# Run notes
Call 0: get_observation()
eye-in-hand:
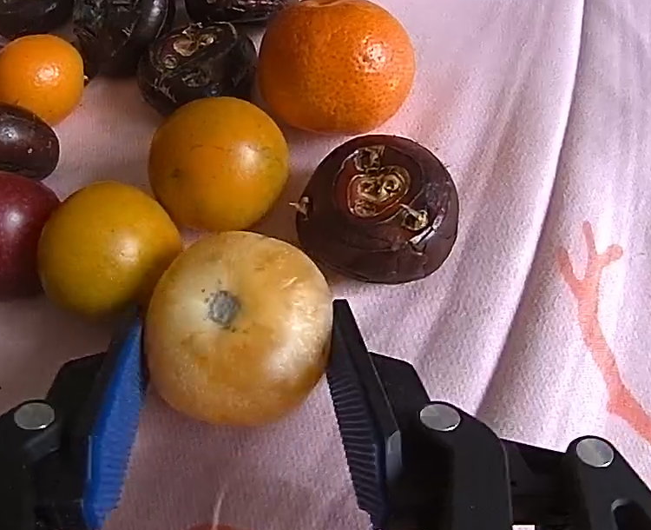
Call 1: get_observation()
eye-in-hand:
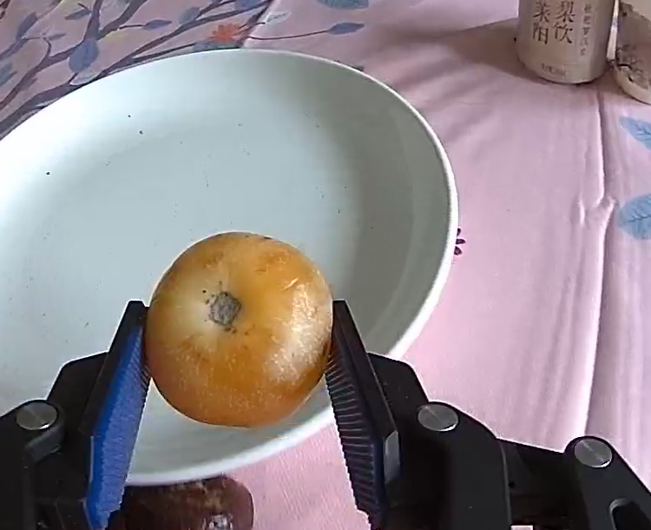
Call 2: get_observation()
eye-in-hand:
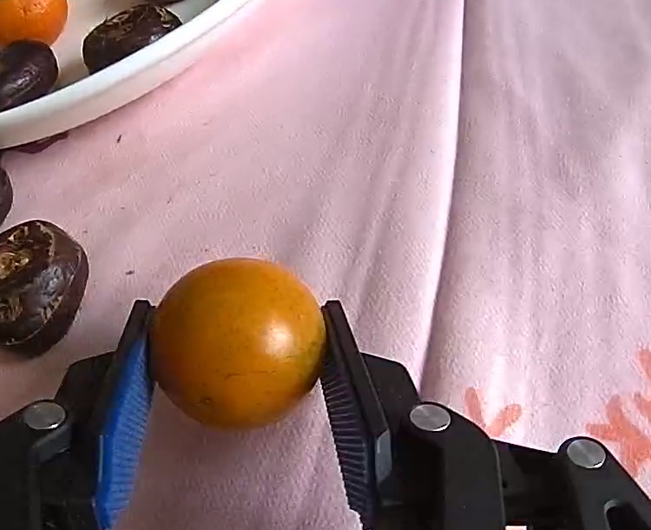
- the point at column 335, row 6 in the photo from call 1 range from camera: 39.0 cm.
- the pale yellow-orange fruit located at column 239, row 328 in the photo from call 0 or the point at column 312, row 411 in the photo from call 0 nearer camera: The pale yellow-orange fruit located at column 239, row 328 in the photo from call 0.
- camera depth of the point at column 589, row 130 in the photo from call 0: 15.6 cm.
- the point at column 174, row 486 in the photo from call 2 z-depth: 12.0 cm.
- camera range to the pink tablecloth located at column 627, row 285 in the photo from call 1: 21.5 cm.
